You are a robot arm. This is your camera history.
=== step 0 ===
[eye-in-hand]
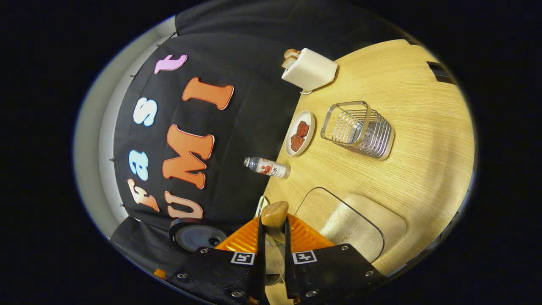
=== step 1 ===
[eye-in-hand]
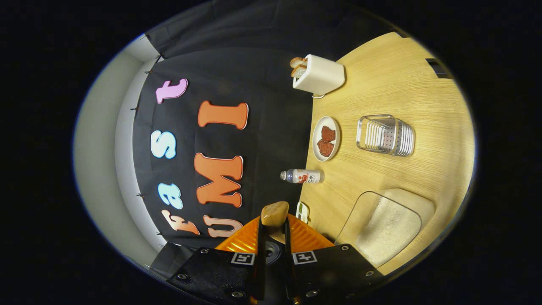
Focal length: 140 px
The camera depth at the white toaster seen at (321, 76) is 35 centimeters.
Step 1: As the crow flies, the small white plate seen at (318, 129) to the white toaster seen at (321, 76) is 29 centimeters.
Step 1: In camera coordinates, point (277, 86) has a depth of 70 centimeters.
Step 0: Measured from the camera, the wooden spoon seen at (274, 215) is 11 centimeters away.
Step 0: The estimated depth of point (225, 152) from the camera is 73 centimeters.
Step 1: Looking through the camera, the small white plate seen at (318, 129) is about 59 centimeters away.
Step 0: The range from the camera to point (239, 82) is 65 centimeters.
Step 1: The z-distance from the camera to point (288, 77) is 69 centimeters.
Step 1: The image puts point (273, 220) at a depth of 11 centimeters.
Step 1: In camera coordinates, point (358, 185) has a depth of 34 centimeters.
